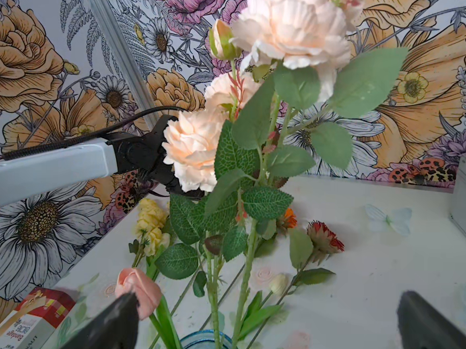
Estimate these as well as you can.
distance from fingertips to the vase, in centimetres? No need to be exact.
25cm

